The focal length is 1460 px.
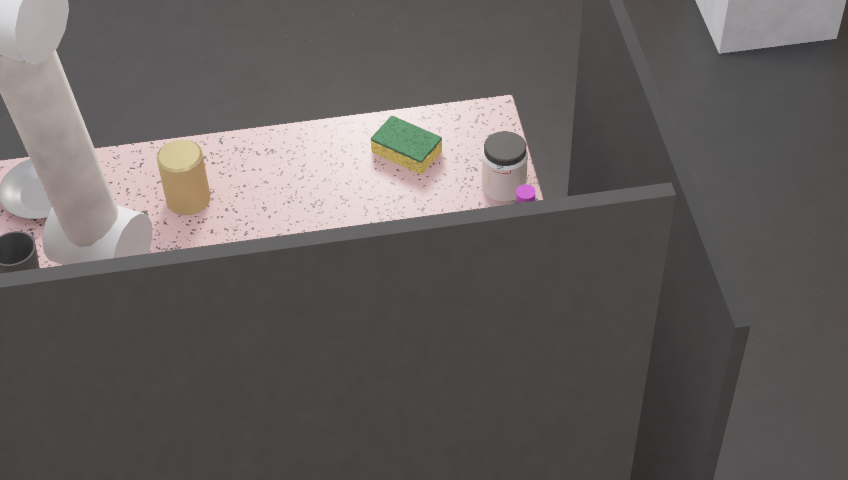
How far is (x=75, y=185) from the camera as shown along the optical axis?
78.22 inches

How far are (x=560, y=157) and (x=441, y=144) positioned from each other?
1034mm

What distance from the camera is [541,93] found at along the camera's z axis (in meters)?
3.620

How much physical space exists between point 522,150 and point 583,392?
1.858 feet

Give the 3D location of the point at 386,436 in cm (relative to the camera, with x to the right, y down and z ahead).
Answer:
(-4.9, 25.7, 191.4)

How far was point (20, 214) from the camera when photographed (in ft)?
7.869

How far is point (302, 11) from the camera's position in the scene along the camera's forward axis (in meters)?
3.843

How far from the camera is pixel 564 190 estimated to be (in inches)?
134.02

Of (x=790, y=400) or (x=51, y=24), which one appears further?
(x=790, y=400)

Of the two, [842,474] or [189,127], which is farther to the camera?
[189,127]

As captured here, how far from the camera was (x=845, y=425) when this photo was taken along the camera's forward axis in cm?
296.3

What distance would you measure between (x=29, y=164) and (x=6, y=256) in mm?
250

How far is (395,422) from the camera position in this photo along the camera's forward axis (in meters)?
1.893

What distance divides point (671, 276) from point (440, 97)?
1.567 meters

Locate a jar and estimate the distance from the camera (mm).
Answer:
[504, 165], 2354 mm

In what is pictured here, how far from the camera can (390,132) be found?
2.484m

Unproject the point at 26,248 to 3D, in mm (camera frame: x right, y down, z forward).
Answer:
(-620, 13, 2281)

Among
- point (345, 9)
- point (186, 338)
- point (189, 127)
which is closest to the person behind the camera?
point (186, 338)

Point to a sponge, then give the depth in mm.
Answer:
(406, 144), 2465 mm
